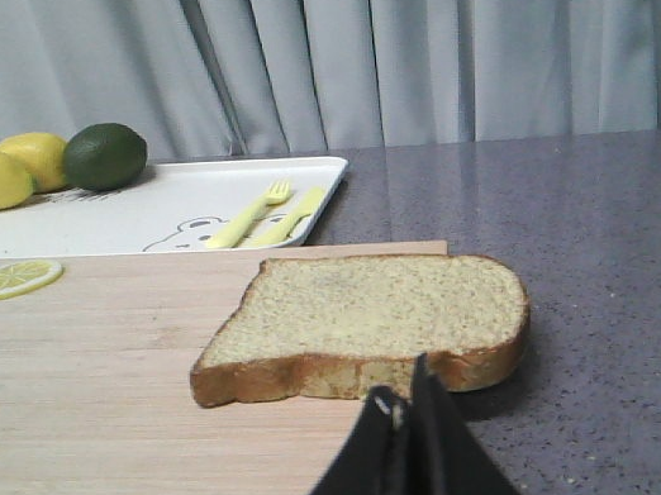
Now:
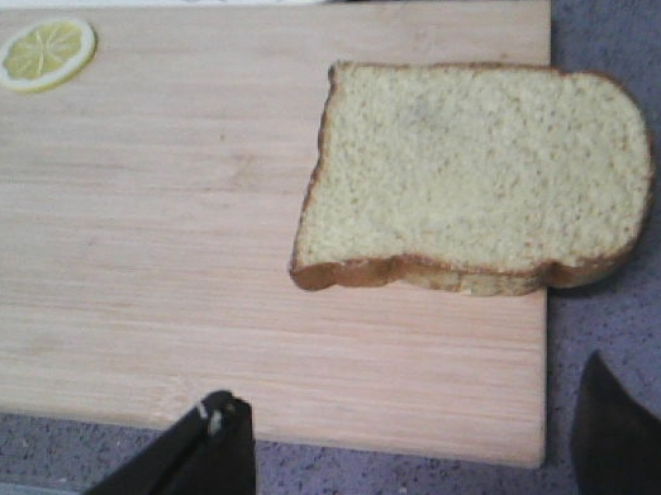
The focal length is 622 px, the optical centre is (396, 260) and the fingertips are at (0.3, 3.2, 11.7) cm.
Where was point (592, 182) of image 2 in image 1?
[476, 308]
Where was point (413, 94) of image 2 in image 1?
[329, 271]
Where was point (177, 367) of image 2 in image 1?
[44, 473]
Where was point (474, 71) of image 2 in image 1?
[381, 258]
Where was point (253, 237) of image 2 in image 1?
[162, 376]
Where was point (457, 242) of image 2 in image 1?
[356, 344]
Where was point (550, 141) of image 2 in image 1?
[441, 288]
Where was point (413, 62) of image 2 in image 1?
[331, 256]
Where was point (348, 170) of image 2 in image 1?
[264, 311]
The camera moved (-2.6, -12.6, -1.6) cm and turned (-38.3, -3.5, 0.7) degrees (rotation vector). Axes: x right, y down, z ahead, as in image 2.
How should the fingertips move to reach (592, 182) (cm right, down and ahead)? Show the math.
Same point in image 1: (476, 308)
Lens distortion: small
Without the rotation = (476, 308) rotated by (38.3, 3.5, -0.7) degrees = (535, -162)
Disparity in y = -162 - 182 = -344 px
Pixels from centre = -162 - 260 = -422 px
Depth = (focal length * move down - pixels from centre * move ahead) / disparity = (622 * (-12.6) - (-422) * (-1.6)) / (-344) = (-7837.2 - 675.2) / (-344) = -8512.4 / (-344) = 24.7 cm
Right of the camera = (x - centre x) * depth / focal length = (592 - 396) * 24.7 / 622 = 7.8 cm
Down from the camera = (y - centre y) * depth / focal length = (182 - 260) * 24.7 / 622 = -3.1 cm
Offset = (right, down, depth) - fingertips = (7.8, -3.1, 24.7) - (0.3, 3.2, 11.7) = (7.5, -6.3, 13.0) cm
Would the fingertips close on that exact spot? no
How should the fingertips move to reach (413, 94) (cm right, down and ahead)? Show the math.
Same point in image 1: (329, 271)
Lens distortion: small
Without the rotation = (329, 271) rotated by (38.3, 3.5, -0.7) degrees = (354, -211)
Disparity in y = -211 - 94 = -305 px
Pixels from centre = -211 - 260 = -471 px
Depth = (focal length * move down - pixels from centre * move ahead) / disparity = (622 * (-12.6) - (-471) * (-1.6)) / (-305) = (-7837.2 - 753.6) / (-305) = -8590.8 / (-305) = 28.2 cm
Right of the camera = (x - centre x) * depth / focal length = (413 - 396) * 28.2 / 622 = 0.8 cm
Down from the camera = (y - centre y) * depth / focal length = (94 - 260) * 28.2 / 622 = -7.5 cm
Offset = (right, down, depth) - fingertips = (0.8, -7.5, 28.2) - (0.3, 3.2, 11.7) = (0.5, -10.7, 16.5) cm
Would the fingertips close on that exact spot? no
